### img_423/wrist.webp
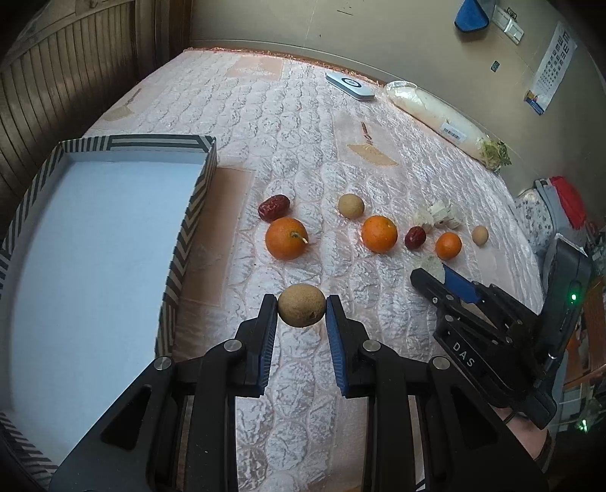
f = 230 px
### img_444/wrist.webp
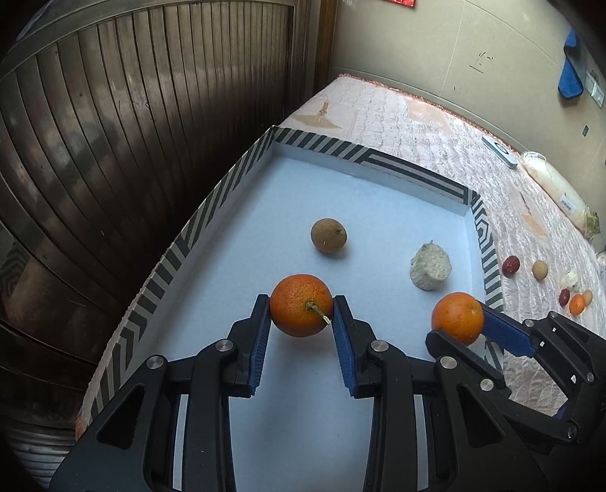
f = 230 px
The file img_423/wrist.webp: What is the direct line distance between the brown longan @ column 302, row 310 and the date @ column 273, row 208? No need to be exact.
Straight line: 11 centimeters.
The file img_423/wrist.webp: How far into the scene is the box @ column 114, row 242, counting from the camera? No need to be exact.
Close to 16 centimeters.
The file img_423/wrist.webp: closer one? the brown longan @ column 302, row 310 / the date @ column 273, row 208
Should be the brown longan.
